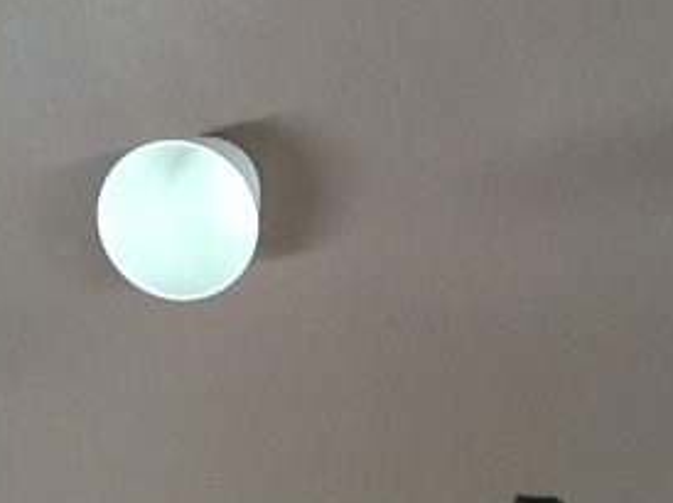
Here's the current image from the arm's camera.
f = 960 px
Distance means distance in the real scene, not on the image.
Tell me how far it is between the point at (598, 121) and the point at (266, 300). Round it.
20 centimetres
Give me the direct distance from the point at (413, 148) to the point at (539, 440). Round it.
About 18 centimetres, straight-line.
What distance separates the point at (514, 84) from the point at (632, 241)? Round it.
approx 11 centimetres
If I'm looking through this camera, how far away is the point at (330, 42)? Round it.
Somewhere near 50 centimetres.
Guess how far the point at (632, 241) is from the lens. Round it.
Approximately 52 centimetres.
